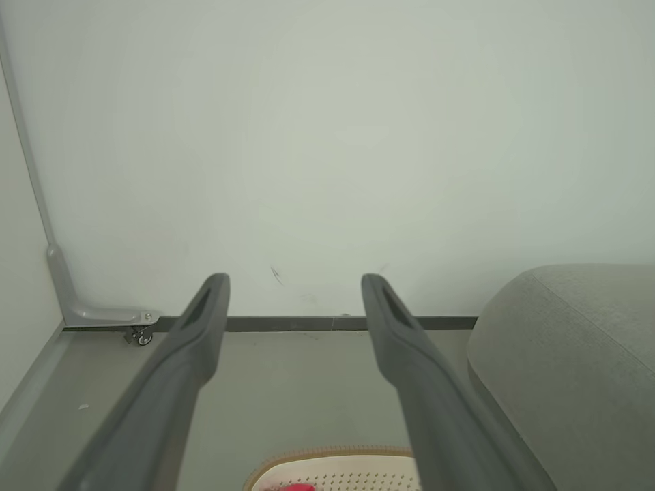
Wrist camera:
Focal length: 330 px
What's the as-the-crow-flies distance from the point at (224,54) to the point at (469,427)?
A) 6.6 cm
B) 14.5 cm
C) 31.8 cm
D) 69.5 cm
D
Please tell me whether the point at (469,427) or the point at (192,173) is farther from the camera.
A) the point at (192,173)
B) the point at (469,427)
A
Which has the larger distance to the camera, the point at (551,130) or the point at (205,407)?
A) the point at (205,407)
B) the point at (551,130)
B
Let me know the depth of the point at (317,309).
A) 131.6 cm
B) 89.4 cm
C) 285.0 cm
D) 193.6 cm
B
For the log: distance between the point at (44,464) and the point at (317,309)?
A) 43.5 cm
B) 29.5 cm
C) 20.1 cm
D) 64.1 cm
D
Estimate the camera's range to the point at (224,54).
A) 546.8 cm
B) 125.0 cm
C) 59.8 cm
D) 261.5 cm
C
